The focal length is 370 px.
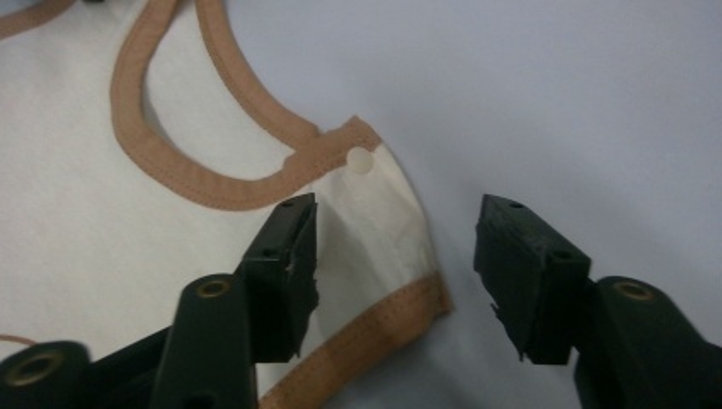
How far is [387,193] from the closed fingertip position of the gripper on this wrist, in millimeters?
10

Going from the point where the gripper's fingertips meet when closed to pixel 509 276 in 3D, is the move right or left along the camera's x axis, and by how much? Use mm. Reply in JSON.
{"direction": "right", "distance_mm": 23}

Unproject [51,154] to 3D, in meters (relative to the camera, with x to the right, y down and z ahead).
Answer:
(-0.111, -0.018, 0.132)

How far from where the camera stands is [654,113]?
133mm

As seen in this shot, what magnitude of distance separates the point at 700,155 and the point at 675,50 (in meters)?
0.05

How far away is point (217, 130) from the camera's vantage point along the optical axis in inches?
5.28

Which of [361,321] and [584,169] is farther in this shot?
[584,169]

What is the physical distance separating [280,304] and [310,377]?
4.0 centimetres

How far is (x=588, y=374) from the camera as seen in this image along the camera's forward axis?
64 millimetres

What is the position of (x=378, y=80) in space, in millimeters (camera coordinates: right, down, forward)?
(7, -47, 142)

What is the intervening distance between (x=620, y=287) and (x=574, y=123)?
0.09 meters

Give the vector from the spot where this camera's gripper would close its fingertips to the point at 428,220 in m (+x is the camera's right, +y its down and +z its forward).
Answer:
(0.013, -0.001, 0.006)

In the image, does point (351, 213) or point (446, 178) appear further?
point (446, 178)

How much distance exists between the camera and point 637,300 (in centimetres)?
6.2

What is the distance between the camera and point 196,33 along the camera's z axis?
155 millimetres

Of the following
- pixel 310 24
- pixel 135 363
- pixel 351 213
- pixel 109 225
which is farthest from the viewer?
pixel 310 24

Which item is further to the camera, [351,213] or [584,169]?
[584,169]

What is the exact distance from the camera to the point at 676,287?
109mm

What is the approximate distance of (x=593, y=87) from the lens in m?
0.14

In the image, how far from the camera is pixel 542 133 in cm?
13.0

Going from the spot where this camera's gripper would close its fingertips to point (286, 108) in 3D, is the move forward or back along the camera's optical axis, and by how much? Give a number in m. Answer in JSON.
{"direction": "forward", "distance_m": 0.025}

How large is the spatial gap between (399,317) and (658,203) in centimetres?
9.4

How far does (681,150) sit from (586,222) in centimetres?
4.8

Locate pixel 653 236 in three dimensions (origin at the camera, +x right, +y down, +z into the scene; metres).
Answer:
(0.092, 0.010, 0.115)

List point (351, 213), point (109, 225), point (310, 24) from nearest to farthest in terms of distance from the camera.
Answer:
1. point (351, 213)
2. point (109, 225)
3. point (310, 24)

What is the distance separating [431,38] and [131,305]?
14.4cm

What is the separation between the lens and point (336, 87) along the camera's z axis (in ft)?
0.46
